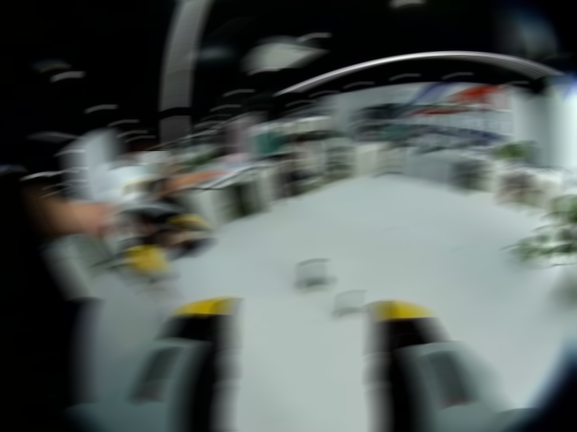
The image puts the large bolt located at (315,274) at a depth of 335 mm.
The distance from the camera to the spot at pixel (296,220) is 656 mm.
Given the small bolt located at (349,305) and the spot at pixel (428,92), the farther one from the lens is the spot at pixel (428,92).
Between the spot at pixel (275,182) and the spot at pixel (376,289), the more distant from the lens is the spot at pixel (275,182).
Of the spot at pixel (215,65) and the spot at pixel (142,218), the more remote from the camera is the spot at pixel (215,65).
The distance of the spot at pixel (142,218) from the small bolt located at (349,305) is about 391 mm.
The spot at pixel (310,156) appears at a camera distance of 2306 mm.
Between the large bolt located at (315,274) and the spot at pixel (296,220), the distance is 338 mm.
